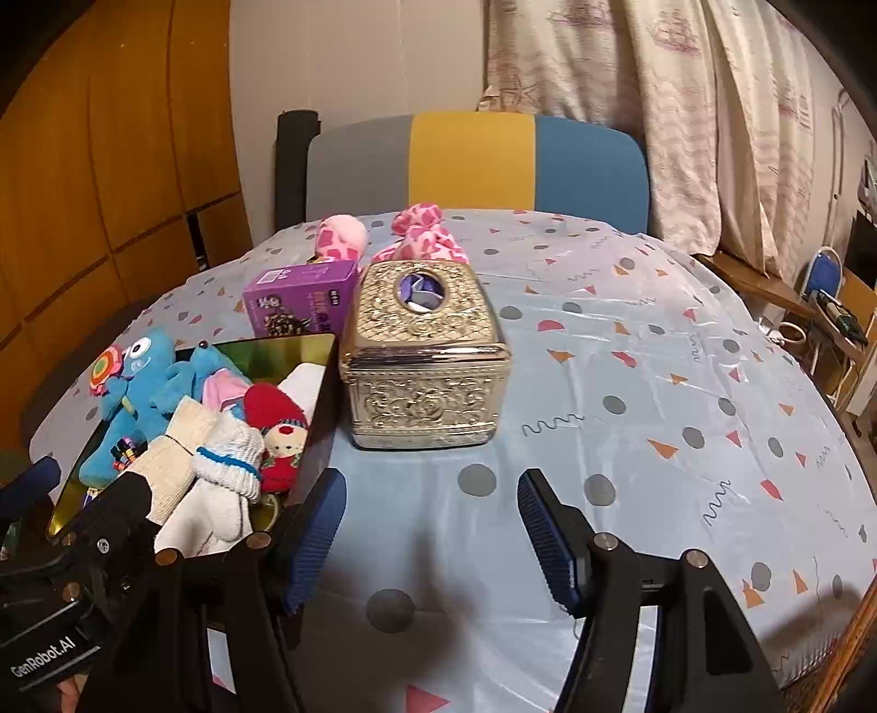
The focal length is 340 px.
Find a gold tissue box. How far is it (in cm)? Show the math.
Location: (422, 351)
Opposite edges: (341, 355), (509, 349)
Size in pixels = √((509 − 341)² + (355 − 349)²) = 168 px
Real size ≈ 11.4 cm
Depth = focal length × real size / size in pixels = 340 × 11.4 / 168 = 23.1 cm
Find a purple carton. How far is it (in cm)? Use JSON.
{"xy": [299, 302], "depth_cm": 31.4}
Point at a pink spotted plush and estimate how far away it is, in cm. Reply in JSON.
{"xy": [417, 236], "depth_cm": 33.1}
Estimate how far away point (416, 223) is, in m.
0.392
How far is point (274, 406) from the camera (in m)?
0.245
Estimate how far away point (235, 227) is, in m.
1.233
